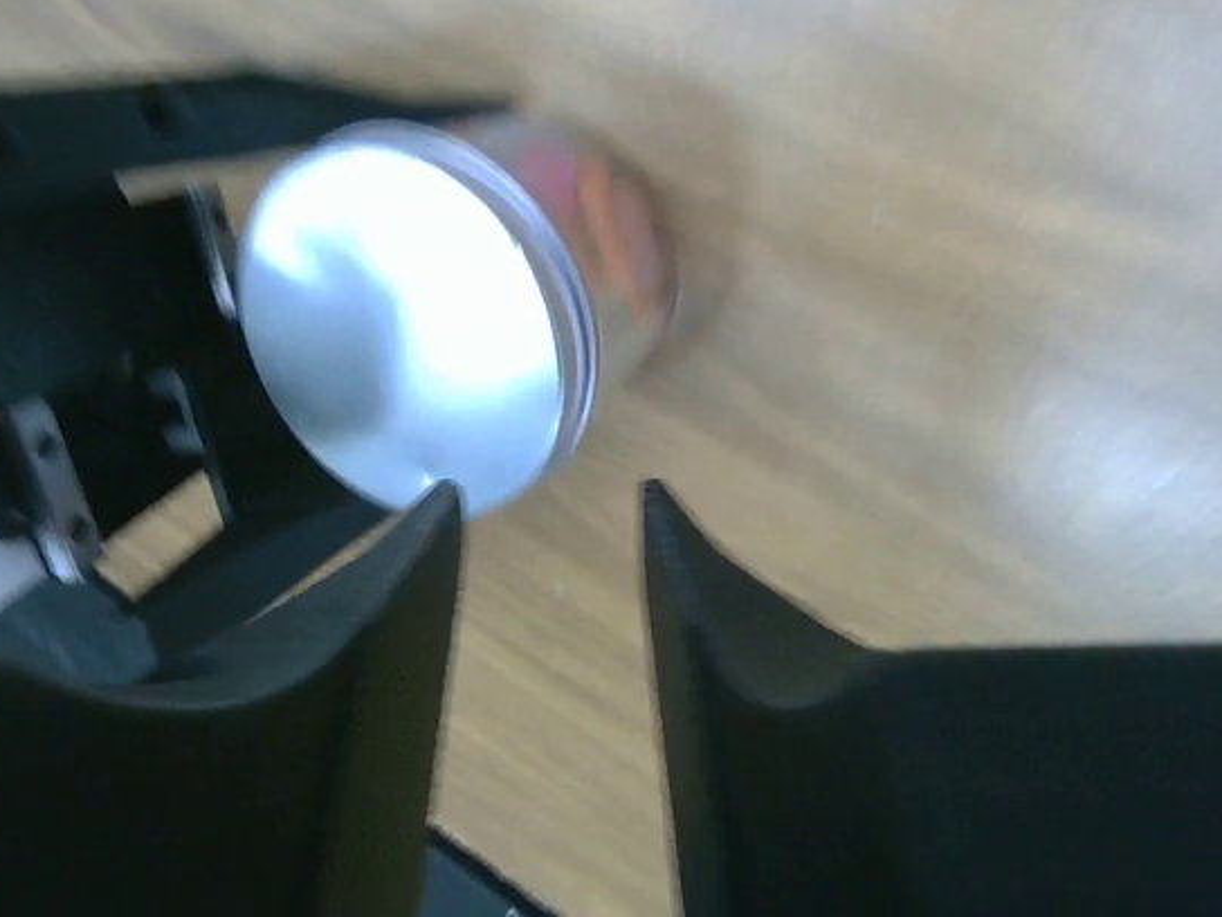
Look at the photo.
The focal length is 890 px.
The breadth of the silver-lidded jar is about 3.2 inches.
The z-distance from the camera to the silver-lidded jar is 6.8 inches.
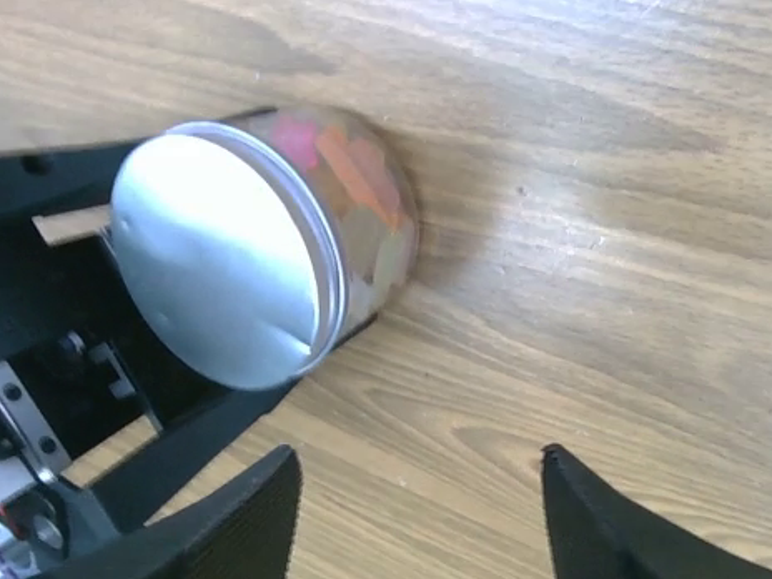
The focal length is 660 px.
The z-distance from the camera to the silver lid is 8.0 inches.
